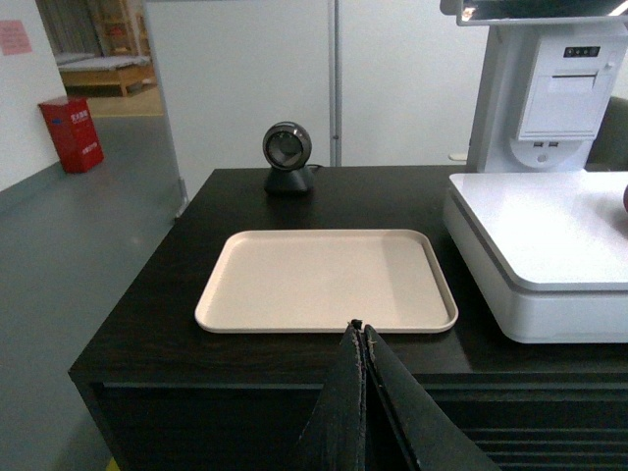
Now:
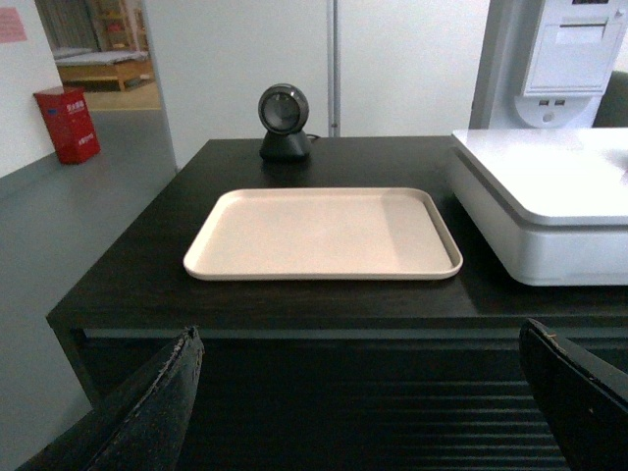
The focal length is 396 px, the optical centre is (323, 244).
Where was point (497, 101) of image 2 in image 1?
[493, 142]
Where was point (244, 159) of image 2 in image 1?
[249, 192]
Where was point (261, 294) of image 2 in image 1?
[269, 348]
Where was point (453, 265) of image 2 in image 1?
[449, 318]
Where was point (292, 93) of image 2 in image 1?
[295, 131]
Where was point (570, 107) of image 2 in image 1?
[563, 149]
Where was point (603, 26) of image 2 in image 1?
[594, 77]
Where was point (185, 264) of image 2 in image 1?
[197, 316]
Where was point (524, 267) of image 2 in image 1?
[515, 326]
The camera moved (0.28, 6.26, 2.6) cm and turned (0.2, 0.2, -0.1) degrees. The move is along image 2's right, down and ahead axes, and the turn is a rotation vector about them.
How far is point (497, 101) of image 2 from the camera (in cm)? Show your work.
Same point in image 1: (493, 142)
Lens distortion: small
Without the rotation = (493, 142) rotated by (-0.2, -0.2, 0.1) degrees = (491, 144)
Shift in y = 144 - 101 = 43 px
Pixels from centre = 144 - 244 = -100 px
Depth = (focal length * move down - pixels from centre * move ahead) / shift = (396 * 6.26 - (-100) * 2.6) / 43 = (2478.96 - (-260)) / 43 = 2738.96 / 43 = 63.7 cm
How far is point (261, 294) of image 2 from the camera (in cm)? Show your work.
Same point in image 1: (269, 348)
Lens distortion: small
Without the rotation = (269, 348) rotated by (-0.2, -0.2, 0.1) degrees = (267, 349)
Shift in y = 349 - 294 = 55 px
Pixels from centre = 349 - 244 = 105 px
Depth = (focal length * move down - pixels from centre * move ahead) / shift = (396 * 6.26 - 105 * 2.6) / 55 = (2478.96 - 273) / 55 = 2205.96 / 55 = 40.1 cm
